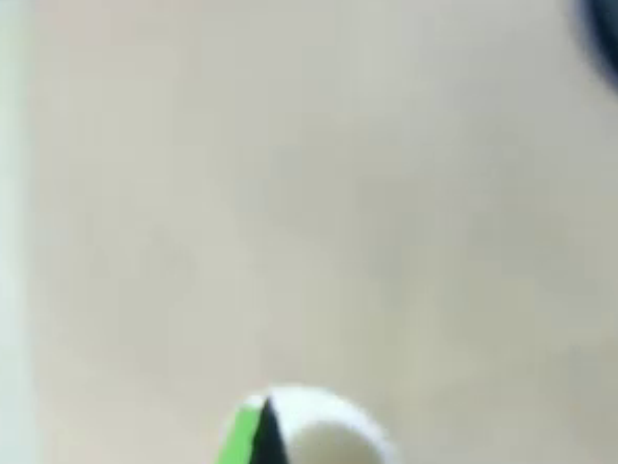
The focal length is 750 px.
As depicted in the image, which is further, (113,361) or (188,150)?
(113,361)

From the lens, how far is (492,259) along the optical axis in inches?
14.14

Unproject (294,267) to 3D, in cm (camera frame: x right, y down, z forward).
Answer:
(-0.8, 1.8, 39.3)

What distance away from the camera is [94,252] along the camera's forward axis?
431 millimetres

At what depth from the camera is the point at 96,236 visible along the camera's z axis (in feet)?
1.40

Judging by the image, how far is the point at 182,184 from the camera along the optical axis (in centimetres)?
39.9

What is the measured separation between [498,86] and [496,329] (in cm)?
12.2

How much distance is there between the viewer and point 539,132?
33.4 cm

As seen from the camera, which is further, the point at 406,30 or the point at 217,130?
the point at 217,130

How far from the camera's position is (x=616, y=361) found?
35.5 cm

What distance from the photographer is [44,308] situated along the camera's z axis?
18.00 inches

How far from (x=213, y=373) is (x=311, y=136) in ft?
0.50

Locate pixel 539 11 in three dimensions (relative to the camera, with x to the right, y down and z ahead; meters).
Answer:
(0.102, -0.098, 0.318)

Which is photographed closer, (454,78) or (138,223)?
(454,78)

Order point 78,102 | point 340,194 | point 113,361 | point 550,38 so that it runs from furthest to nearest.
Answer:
point 113,361 > point 78,102 > point 340,194 > point 550,38

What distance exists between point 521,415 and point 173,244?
0.21 metres

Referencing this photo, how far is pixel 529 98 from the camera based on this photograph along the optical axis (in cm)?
33.1

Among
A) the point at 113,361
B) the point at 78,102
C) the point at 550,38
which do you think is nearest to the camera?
the point at 550,38

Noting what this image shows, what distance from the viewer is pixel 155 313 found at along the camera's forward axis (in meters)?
0.43

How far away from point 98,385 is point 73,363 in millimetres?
21

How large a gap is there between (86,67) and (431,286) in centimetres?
21.8

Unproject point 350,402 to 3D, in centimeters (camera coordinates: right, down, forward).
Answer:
(2.1, 9.3, 40.7)

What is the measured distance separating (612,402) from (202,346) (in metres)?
0.22
